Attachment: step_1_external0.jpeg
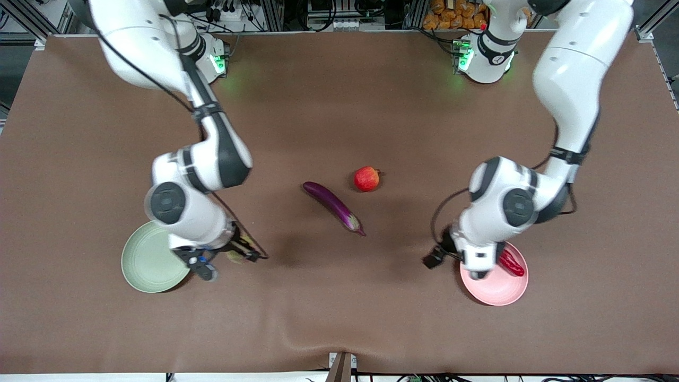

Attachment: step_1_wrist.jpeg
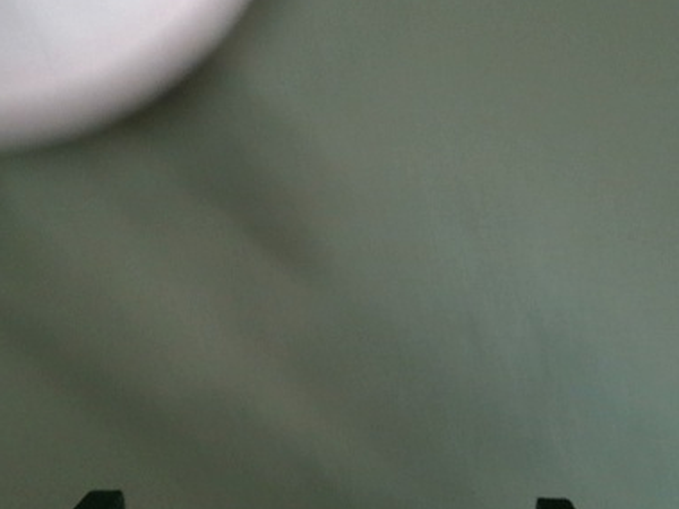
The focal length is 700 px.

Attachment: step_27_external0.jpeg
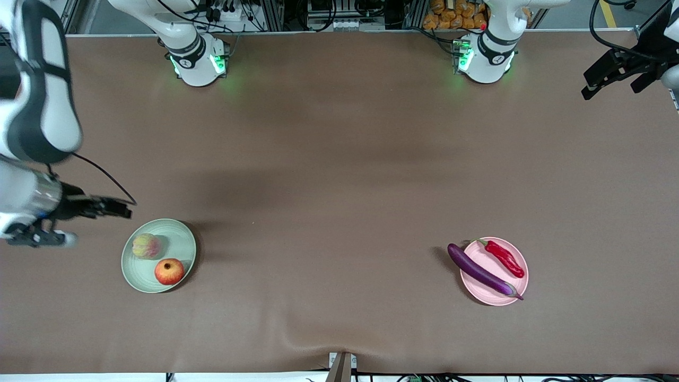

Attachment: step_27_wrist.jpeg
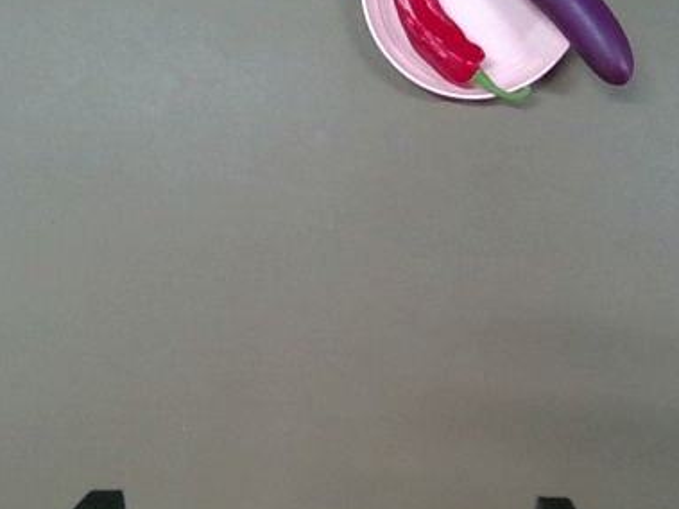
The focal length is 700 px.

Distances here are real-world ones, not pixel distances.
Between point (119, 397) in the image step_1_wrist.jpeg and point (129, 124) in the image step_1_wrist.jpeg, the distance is 0.10 meters.
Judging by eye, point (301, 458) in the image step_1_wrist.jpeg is 0.27 meters from the camera.
